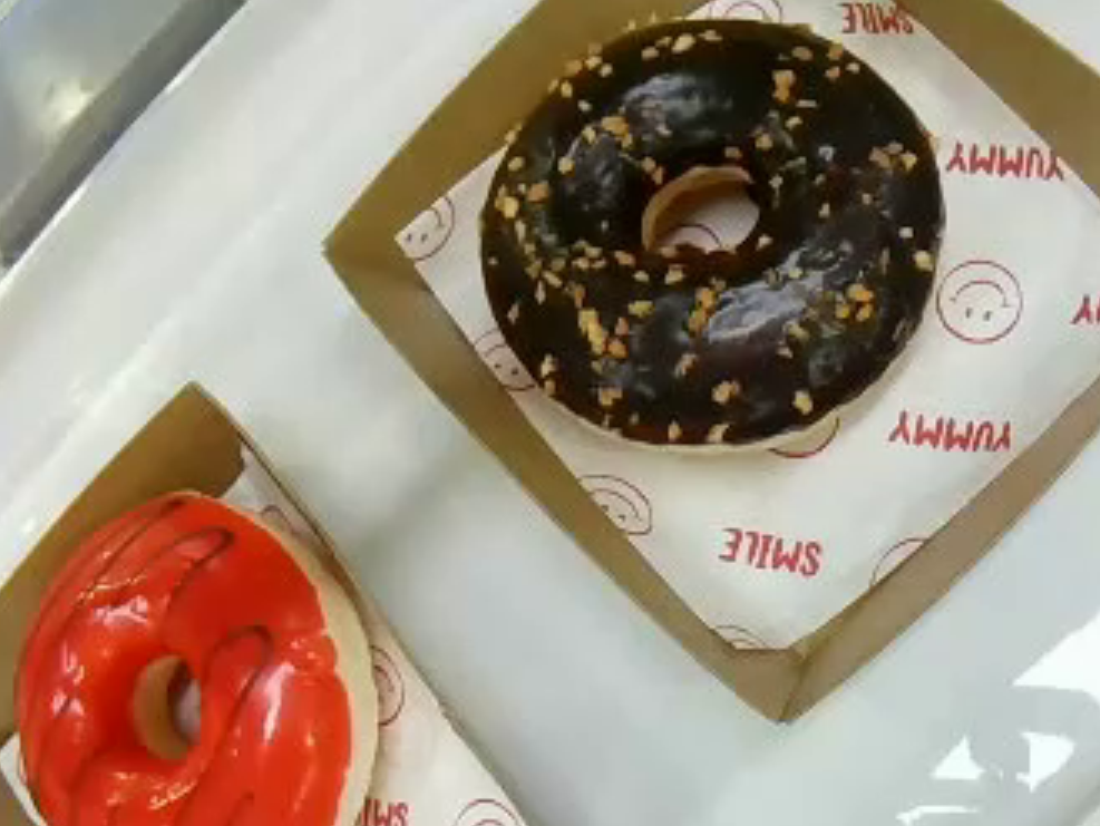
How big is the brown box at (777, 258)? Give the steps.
Real size ≈ 14.3 cm
Opposite edges: (545, 507), (1008, 11)
Size in pixels = √((1008 - 545)² + (507 - 11)²) = 679 px
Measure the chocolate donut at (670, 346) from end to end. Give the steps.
Real size ≈ 9.1 cm
Opposite edges: (483, 234), (937, 234)
Size in pixels = 937 - 483 = 454 px
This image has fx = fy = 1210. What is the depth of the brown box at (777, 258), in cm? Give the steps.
Distance = focal length × real size / size in pixels = 1210 × 14.3 / 679 = 25.5 cm
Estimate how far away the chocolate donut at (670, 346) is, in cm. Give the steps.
Distance = focal length × real size / size in pixels = 1210 × 9.1 / 454 = 24.3 cm
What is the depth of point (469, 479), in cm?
26.6
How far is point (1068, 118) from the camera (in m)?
0.234
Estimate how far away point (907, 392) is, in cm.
24.6
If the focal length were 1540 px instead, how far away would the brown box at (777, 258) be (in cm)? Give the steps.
Distance = focal length × real size / size in pixels = 1540 × 14.3 / 679 = 32.4 cm
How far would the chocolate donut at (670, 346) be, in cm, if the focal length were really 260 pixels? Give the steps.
Distance = focal length × real size / size in pixels = 260 × 9.1 / 454 = 5.2 cm
